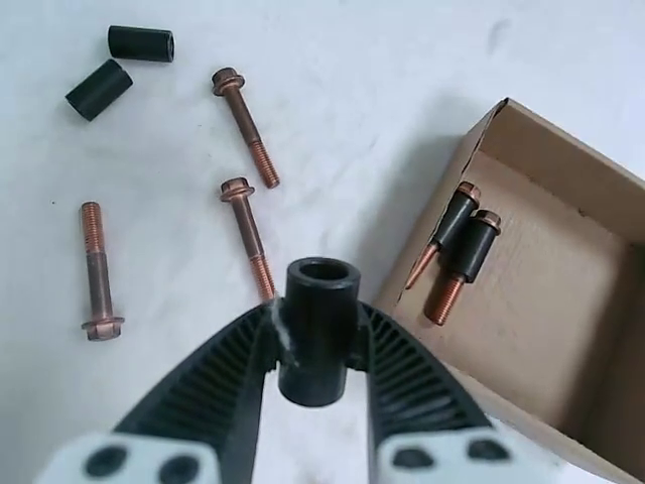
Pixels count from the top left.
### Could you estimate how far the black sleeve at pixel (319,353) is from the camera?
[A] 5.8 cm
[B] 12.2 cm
B

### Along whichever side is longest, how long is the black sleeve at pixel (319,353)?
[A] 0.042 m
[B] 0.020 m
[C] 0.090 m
A

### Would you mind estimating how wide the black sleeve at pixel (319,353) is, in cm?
2.2 cm

